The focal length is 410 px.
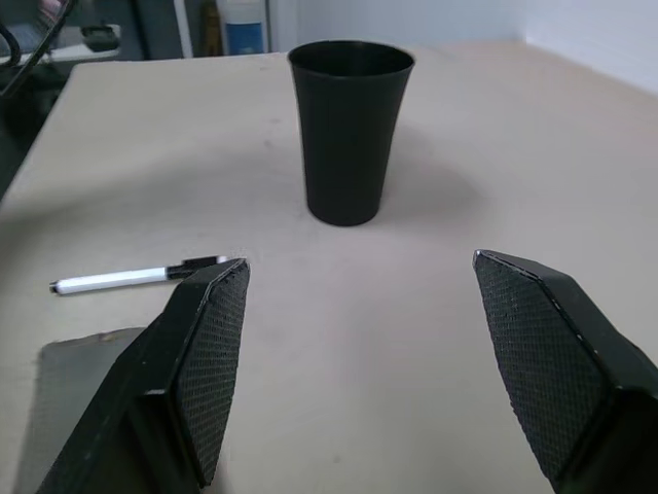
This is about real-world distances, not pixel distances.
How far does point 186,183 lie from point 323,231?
126 mm

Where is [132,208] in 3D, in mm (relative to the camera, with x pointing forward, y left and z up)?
(303, 143, 28)

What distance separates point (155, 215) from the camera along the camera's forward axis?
11.67 inches

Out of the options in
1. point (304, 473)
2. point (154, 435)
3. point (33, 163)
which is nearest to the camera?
point (154, 435)

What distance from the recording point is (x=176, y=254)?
10.43 inches

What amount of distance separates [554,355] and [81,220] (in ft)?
1.02

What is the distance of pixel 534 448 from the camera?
0.07 metres

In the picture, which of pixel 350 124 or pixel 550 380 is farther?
pixel 350 124

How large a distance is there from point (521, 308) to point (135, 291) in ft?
0.72

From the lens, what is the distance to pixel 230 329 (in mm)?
86

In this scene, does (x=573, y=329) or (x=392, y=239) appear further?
(x=392, y=239)

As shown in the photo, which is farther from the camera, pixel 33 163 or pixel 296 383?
pixel 33 163

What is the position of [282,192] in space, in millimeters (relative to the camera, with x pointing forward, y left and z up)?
(318, 32, 41)

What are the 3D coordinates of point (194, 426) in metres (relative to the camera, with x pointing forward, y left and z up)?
(0.064, 0.021, -0.029)

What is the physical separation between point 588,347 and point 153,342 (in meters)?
0.07

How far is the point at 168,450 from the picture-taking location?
0.202 ft

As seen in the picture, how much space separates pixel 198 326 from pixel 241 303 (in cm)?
2.9

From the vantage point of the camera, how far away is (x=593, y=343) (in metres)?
0.06

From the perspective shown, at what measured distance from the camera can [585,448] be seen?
62mm

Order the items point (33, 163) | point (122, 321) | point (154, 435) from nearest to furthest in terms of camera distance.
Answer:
point (154, 435), point (122, 321), point (33, 163)

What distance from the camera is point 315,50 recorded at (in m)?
0.27

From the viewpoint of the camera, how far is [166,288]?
24.1 centimetres

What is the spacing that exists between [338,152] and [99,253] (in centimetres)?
16.9
